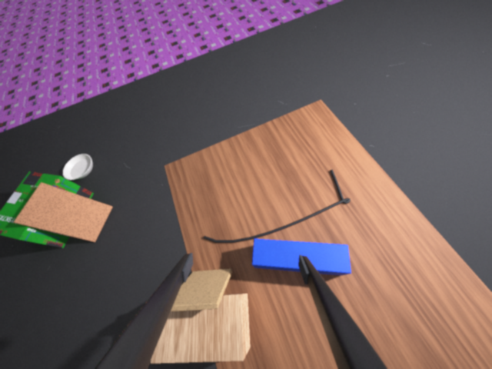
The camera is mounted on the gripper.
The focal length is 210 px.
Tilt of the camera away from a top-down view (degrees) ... 28
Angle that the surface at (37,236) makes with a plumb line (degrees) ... 0
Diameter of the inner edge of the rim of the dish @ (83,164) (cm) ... 5.2
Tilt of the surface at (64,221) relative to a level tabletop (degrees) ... 52
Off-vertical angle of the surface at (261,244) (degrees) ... 89
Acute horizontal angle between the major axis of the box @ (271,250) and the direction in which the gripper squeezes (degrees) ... 4
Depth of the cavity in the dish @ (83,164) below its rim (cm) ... 0.8
